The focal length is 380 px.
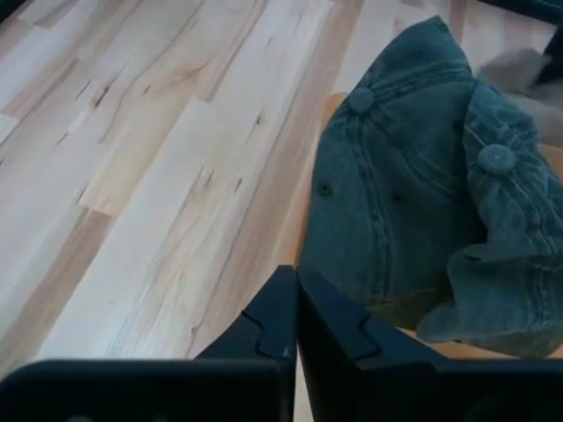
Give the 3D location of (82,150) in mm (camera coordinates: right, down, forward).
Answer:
(-182, -55, 338)

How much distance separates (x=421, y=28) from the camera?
0.805ft

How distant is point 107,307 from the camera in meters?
0.280

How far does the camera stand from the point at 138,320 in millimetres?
280

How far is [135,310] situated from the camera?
28.3 cm

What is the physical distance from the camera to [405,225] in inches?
9.80

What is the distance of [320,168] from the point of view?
0.257m

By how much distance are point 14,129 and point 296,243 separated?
27.9 cm

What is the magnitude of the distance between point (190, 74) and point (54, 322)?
10.68 inches

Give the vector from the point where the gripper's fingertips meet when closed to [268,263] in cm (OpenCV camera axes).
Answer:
(-1.7, 2.3, 20.6)

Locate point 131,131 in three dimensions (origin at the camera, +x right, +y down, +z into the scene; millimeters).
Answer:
(-143, -75, 356)

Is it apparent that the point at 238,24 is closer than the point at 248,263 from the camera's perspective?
No

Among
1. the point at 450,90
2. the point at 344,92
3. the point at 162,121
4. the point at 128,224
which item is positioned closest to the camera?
the point at 450,90

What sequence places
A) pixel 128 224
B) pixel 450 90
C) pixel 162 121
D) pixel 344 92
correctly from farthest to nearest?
pixel 344 92 → pixel 162 121 → pixel 128 224 → pixel 450 90

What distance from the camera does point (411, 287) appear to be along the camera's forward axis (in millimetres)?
238

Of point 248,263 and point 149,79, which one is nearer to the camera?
point 248,263

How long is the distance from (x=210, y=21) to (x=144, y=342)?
36.1cm

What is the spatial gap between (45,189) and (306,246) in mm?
234

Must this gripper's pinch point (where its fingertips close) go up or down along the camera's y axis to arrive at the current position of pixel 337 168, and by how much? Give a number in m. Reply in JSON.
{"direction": "up", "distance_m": 0.048}

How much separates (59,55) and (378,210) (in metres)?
0.364

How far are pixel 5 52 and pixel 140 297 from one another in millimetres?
304

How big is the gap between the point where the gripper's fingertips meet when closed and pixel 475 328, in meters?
0.150

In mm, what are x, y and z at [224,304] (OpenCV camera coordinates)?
(-45, 73, 295)

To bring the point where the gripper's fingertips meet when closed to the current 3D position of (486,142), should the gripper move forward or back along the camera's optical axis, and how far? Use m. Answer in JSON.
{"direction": "forward", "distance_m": 0.094}

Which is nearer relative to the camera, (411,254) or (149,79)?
(411,254)

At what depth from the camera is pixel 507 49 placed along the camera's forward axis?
19.51 inches

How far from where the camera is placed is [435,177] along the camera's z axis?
0.246 metres
